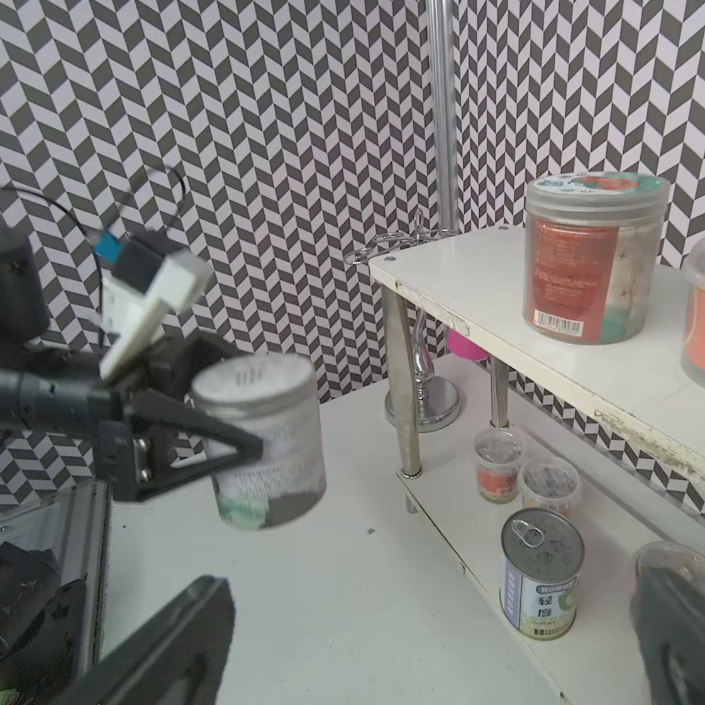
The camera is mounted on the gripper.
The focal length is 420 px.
Question: Tell me the width of the tin can at column 541, row 538 in the real world.
Answer: About 6.3 cm

Question: the white-lidded jar at column 595, row 216 vs the tin can at column 541, row 538, which is further away
Answer: The tin can

